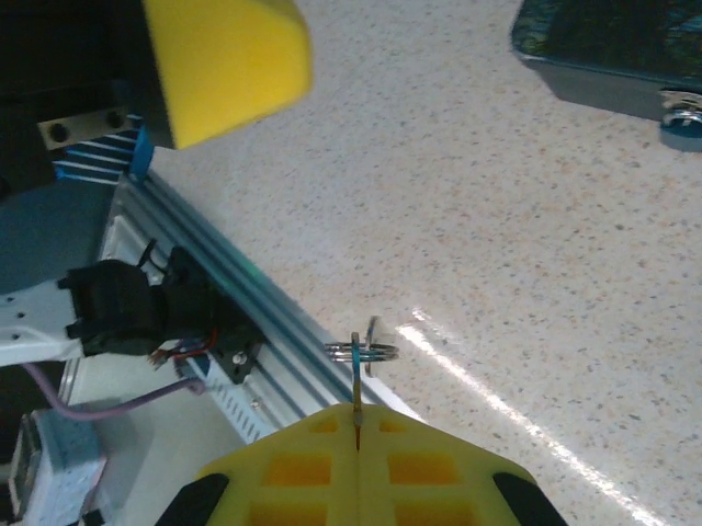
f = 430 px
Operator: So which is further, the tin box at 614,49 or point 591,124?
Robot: point 591,124
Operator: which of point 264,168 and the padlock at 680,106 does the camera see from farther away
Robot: point 264,168
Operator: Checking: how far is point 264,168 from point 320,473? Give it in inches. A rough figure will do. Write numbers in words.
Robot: sixteen inches
